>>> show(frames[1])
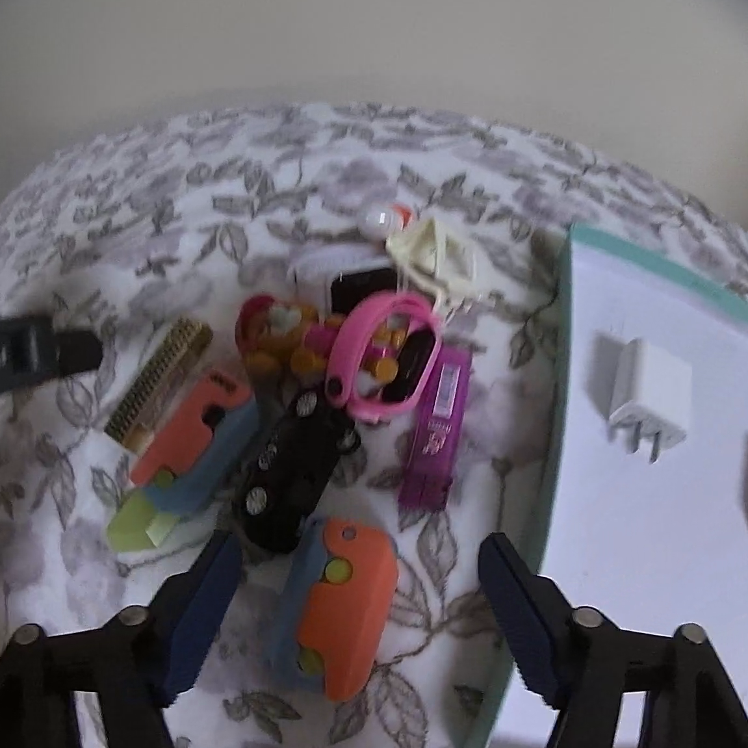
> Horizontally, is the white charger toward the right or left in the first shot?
right
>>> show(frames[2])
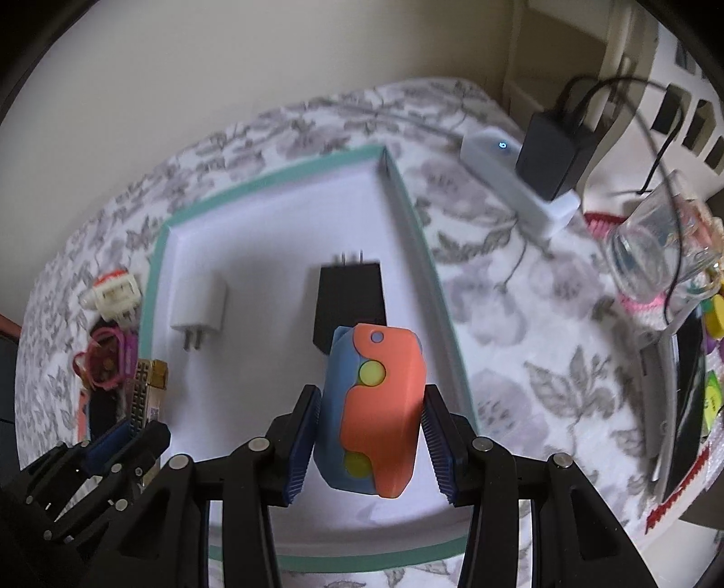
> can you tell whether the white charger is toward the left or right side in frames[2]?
left
